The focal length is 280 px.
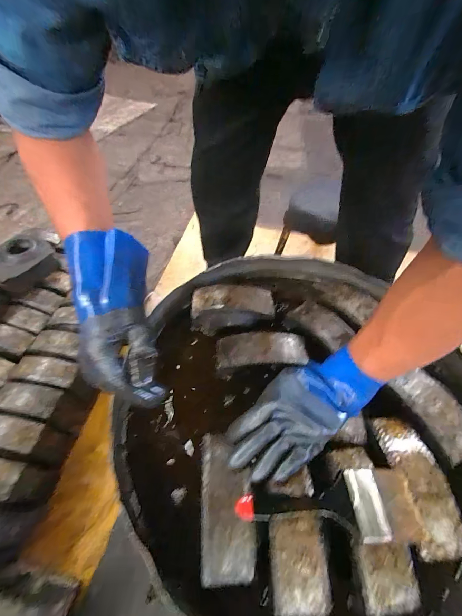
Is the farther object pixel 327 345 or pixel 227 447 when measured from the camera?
pixel 327 345

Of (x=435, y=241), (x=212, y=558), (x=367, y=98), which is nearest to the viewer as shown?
(x=435, y=241)

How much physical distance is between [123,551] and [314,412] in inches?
22.45

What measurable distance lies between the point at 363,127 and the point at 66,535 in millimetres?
1140

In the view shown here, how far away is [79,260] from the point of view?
0.332m

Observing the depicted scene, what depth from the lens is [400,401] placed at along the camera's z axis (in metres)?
0.419

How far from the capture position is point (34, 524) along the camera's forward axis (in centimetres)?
63.2

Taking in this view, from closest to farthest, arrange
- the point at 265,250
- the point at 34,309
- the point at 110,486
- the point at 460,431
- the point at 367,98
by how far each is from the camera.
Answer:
the point at 367,98
the point at 460,431
the point at 110,486
the point at 34,309
the point at 265,250

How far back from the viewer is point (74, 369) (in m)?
0.710

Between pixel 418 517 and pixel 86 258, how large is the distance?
488 mm

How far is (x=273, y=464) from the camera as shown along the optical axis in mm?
354

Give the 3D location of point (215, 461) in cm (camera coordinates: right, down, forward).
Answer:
(-2.1, 20.1, 36.1)

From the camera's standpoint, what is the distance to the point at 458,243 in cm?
18.6

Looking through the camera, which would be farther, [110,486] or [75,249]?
[110,486]

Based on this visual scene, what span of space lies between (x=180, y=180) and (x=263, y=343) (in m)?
1.542

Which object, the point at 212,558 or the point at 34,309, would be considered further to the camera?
the point at 34,309

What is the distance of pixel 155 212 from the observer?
4.714 feet

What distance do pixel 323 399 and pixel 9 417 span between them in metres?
0.691

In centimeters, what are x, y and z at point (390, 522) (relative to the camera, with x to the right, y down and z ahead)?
(17.7, 23.7, 30.5)

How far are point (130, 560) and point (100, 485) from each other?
0.183 meters

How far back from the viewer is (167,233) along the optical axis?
52.24 inches

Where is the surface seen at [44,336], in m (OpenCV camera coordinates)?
(-0.513, 0.078, 0.759)

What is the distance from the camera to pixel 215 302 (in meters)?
0.528
